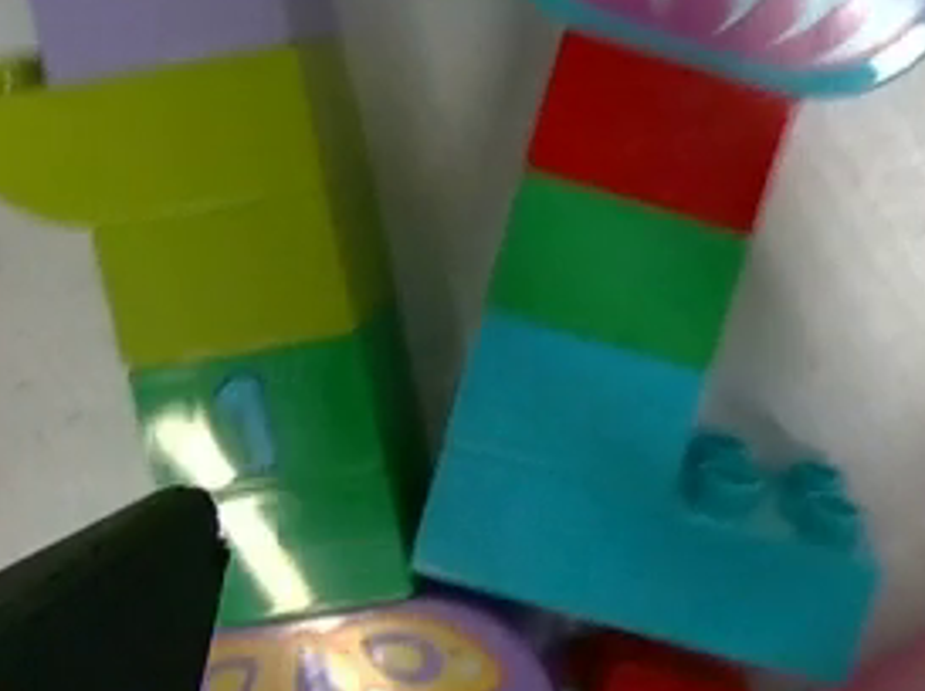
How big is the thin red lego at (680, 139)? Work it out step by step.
True size ~ 3.0 cm
Edges: (547, 97), (769, 168)
Size in pixels = sqrt((769 - 547)**2 + (168 - 97)**2) = 233 px
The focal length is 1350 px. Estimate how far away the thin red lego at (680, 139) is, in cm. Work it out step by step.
Distance = focal length * true size / size in pixels = 1350 * 3.0 / 233 = 17.4 cm
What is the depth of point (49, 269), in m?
0.205
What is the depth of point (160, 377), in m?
0.178
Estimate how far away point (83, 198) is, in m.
0.172
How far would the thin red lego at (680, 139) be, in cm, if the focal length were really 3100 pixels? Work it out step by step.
Distance = focal length * true size / size in pixels = 3100 * 3.0 / 233 = 39.9 cm
